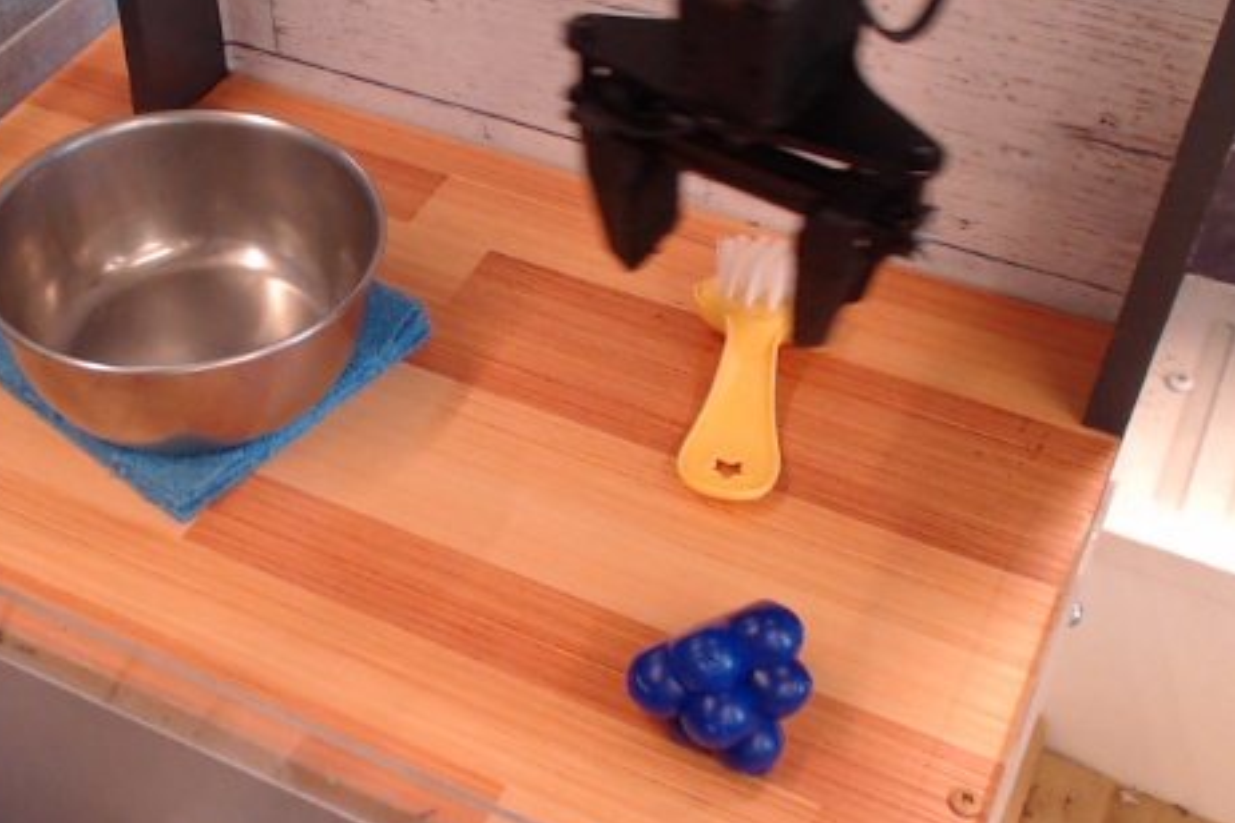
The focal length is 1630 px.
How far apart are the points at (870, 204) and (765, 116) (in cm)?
3.3
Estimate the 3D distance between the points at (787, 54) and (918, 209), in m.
0.051
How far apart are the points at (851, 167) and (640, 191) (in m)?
0.066
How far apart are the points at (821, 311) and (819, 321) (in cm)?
0.4
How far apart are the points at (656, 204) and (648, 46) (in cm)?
5.2
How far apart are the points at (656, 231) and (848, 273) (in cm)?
7.5
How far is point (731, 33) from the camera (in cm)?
37.4
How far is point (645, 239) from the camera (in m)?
0.455
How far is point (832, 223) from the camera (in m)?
0.388
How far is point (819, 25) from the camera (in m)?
0.383
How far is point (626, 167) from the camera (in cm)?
42.6
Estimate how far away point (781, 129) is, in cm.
38.6
